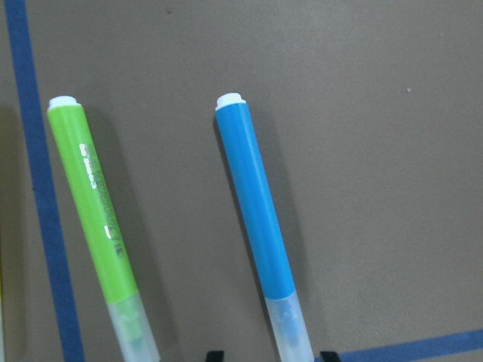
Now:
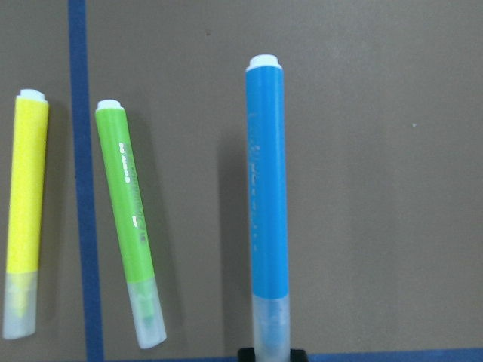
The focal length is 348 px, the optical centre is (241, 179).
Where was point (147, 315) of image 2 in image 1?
[135, 338]
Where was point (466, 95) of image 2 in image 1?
[459, 51]
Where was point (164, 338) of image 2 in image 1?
[157, 359]
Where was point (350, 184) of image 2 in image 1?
[346, 162]
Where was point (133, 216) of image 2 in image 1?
[106, 226]
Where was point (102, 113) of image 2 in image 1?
[55, 112]
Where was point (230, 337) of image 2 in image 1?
[232, 349]
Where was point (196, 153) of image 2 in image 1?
[170, 146]
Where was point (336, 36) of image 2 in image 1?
[312, 0]
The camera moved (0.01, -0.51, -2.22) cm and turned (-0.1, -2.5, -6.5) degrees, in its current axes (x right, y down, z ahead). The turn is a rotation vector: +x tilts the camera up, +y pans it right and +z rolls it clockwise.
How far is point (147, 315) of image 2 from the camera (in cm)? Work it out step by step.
Match in image 1: (135, 338)
Lens distortion: small
With the camera's turn undone = (135, 338) rotated by (0.1, 2.5, 6.5) degrees = (134, 323)
Parallax in x = 134 - 147 = -13 px
Pixels from centre = 134 - 241 = -107 px
Depth = (focal length * move right - pixels from centre * move ahead) / parallax = (348 * 0.01 - (-107) * (-2.22)) / (-13) = (3.48 - 237.54) / (-13) = -234.06 / (-13) = 18.0 cm
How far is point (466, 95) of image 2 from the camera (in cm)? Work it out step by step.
Match in image 1: (459, 51)
Lens distortion: small
With the camera's turn undone = (459, 51) rotated by (0.1, 2.5, 6.5) degrees = (495, 74)
Parallax in x = 495 - 466 = 29 px
Pixels from centre = 495 - 241 = 254 px
Depth = (focal length * move right - pixels from centre * move ahead) / parallax = (348 * 0.01 - 254 * (-2.22)) / 29 = (3.48 - (-563.88)) / 29 = 567.36 / 29 = 19.6 cm
